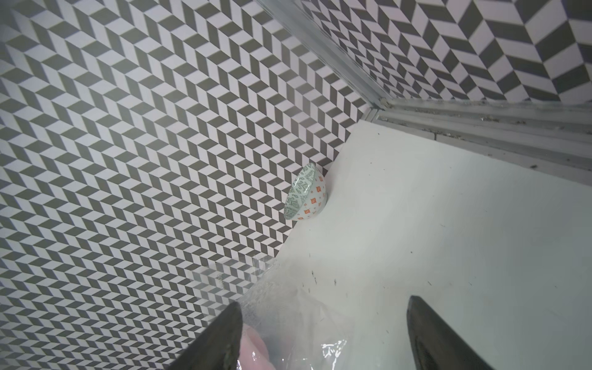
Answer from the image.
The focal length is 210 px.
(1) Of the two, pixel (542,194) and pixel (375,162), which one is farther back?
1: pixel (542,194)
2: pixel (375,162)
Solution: 2
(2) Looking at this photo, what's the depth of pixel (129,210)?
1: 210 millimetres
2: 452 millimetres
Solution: 2
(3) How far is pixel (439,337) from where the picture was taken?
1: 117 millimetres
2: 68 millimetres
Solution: 2
